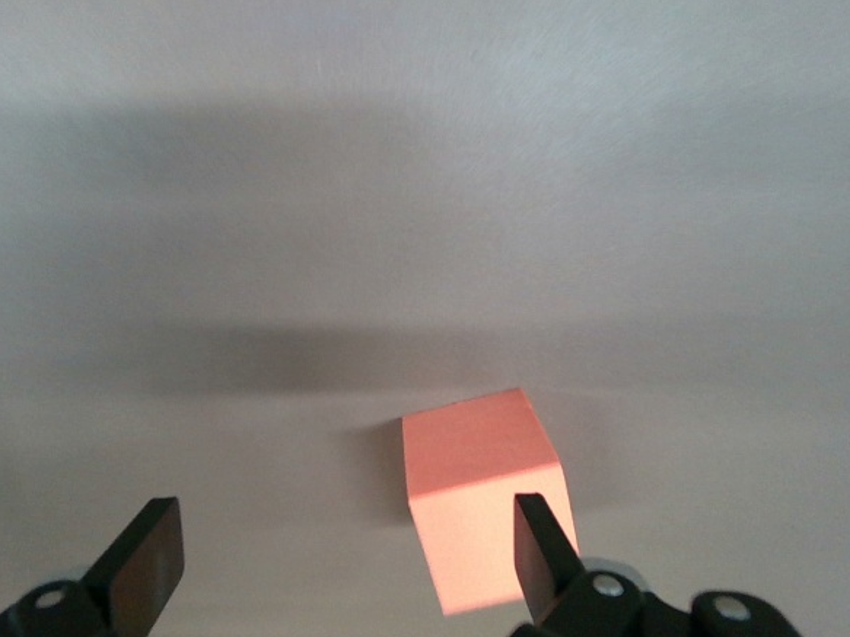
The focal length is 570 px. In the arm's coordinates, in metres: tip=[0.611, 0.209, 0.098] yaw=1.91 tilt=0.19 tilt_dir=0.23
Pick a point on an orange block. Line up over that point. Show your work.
Orange block: pixel (489, 496)
Going straight down, the gripper lands at: (365, 361)
Error right in the picture ≈ 0.048 m
Error up in the picture ≈ -0.031 m
Picture right, in the arm's axes = (cos(yaw), sin(yaw)) = (cos(1.91), sin(1.91)) = (-0.333, 0.943)
Picture up, in the arm's axes = (-sin(yaw), cos(yaw)) = (-0.943, -0.333)
Move = error right · picture right + error up · picture up = 0.048 · (-0.333, 0.943) + (-0.031) · (-0.943, -0.333) = (0.013, 0.056) m
Target = tip + move = (0.611, 0.209) + (0.013, 0.056) = (0.624, 0.265) m
Distance to move = √(0.013² + 0.056²) = 0.057 m
Already lined up (within 0.02 m)? 0.057 ≥ 0.02, so no
